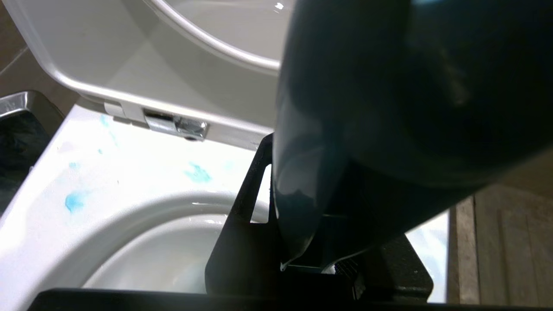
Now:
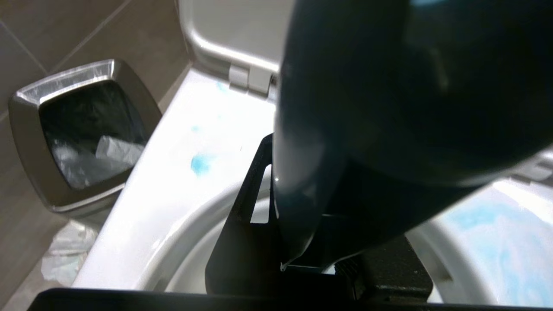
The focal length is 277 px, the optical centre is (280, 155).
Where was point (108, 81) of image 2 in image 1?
[23, 112]
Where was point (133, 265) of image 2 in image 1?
out of view
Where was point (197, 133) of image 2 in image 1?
[76, 170]
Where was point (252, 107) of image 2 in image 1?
[135, 139]
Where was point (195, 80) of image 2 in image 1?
[79, 115]
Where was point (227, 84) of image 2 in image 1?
[111, 116]
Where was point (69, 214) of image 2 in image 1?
out of view
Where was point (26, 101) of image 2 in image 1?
out of view
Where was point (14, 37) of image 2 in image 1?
out of view
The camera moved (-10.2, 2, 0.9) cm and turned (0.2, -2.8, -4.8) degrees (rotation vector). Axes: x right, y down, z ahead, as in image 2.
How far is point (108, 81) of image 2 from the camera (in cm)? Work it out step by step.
Match in image 1: (23, 112)
Lens distortion: too large to triangulate
Estimated depth ≈ 44.6 cm
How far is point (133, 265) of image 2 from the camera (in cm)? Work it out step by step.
Match in image 1: out of view, so can't triangulate
Estimated depth ≈ 19.7 cm
